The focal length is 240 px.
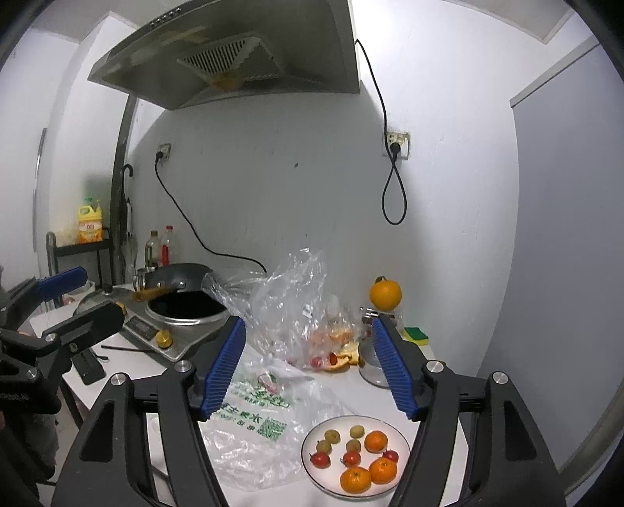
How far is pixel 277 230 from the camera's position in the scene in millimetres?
826

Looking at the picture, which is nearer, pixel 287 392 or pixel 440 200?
pixel 287 392

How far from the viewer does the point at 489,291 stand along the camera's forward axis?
26.46 inches

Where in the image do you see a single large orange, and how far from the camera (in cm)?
(385, 294), 63.9 cm

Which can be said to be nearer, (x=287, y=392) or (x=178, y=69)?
(x=287, y=392)

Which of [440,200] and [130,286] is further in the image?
[130,286]

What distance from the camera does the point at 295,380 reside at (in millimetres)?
442

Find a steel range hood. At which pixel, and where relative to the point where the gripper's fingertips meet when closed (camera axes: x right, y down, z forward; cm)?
(234, 58), offset (-22.8, -64.1, 40.0)

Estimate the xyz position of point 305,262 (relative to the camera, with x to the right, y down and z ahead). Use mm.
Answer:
(-5, 18, 555)

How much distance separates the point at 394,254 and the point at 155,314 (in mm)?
732

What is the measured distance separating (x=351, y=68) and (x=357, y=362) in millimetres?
819

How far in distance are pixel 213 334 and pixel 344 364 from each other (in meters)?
0.324

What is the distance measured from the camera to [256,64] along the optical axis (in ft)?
1.938

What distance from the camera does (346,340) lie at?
24.43 inches

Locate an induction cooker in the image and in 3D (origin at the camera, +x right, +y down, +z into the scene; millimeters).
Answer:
[167,335], at (-302, 174, 434)

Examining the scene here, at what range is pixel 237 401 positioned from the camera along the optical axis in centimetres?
39.9

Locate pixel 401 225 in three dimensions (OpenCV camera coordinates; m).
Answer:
(0.301, -0.094, 0.727)

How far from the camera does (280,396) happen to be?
1.359ft

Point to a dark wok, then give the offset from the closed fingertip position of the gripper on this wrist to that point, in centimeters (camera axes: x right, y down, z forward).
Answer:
(193, 275), offset (-34.9, 2.7, 54.0)

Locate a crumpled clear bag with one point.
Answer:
(288, 308)

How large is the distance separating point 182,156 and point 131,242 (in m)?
0.512

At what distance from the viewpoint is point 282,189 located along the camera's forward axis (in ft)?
2.633
